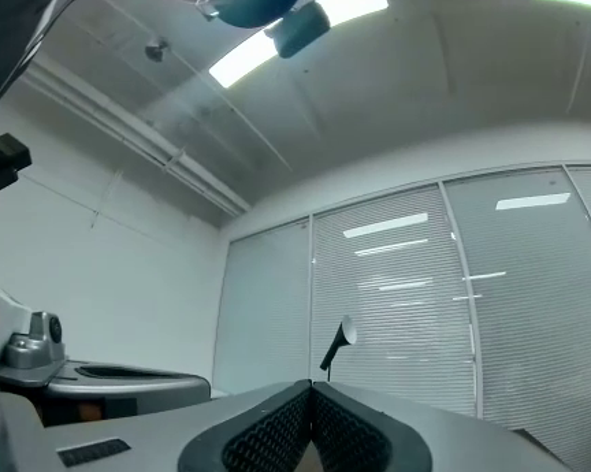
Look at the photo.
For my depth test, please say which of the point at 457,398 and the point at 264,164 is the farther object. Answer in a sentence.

The point at 264,164 is the more distant one.

